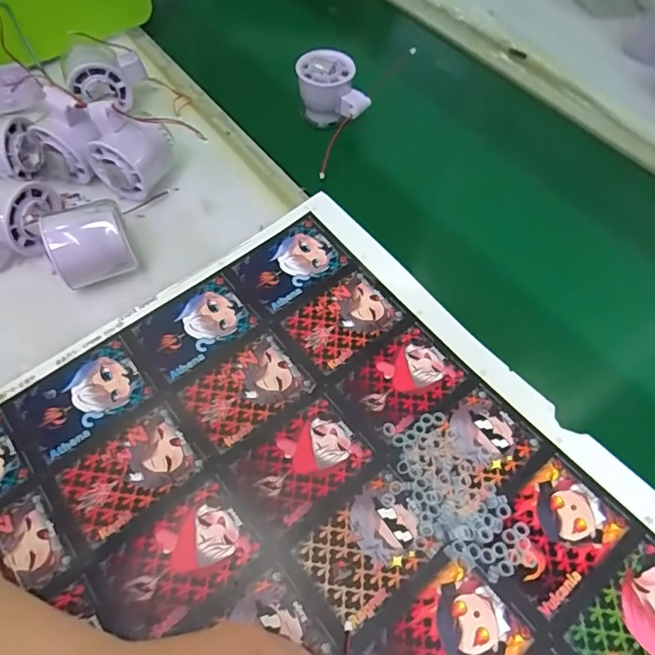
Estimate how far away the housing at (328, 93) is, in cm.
50.7
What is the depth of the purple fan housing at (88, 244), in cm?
37.7
